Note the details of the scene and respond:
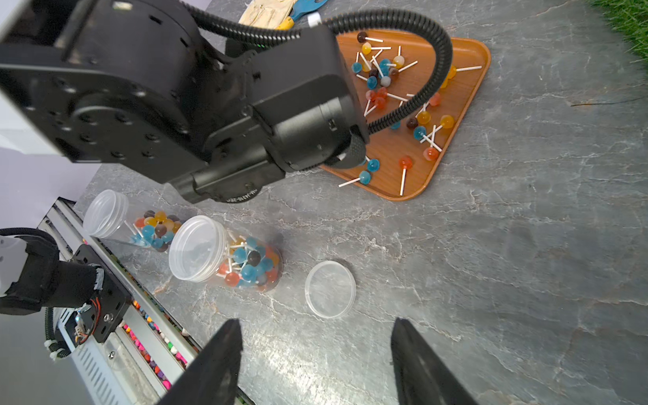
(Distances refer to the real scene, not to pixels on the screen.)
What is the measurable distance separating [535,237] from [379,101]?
21.6 centimetres

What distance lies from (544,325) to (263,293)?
27.4 centimetres

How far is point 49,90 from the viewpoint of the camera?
0.09 meters

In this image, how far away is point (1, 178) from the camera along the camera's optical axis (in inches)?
20.24

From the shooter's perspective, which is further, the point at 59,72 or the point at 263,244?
the point at 263,244

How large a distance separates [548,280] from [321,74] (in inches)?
9.91

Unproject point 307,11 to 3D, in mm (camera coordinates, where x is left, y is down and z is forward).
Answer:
(32, -341, 487)

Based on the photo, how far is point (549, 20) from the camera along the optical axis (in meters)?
0.31

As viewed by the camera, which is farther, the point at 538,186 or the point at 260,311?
the point at 260,311

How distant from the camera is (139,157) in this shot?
0.12 m

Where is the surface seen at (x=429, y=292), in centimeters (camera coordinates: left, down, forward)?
(-10.1, 8.1, 26.6)

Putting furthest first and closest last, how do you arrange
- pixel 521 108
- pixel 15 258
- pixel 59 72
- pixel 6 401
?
pixel 6 401, pixel 15 258, pixel 521 108, pixel 59 72

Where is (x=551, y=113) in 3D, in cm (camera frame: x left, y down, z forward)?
(-23.5, -8.6, 28.0)

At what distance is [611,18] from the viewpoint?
11.10 inches

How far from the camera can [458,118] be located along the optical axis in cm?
30.0

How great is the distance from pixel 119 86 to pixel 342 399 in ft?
0.95

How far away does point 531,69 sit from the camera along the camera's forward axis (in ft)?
0.99

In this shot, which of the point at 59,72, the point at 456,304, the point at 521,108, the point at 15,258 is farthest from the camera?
the point at 15,258

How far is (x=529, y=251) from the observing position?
0.25m

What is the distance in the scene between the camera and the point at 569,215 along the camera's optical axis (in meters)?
0.25

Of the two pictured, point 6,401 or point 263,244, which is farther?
point 6,401

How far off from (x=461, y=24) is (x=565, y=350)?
0.36 meters

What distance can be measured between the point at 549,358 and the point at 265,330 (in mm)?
262
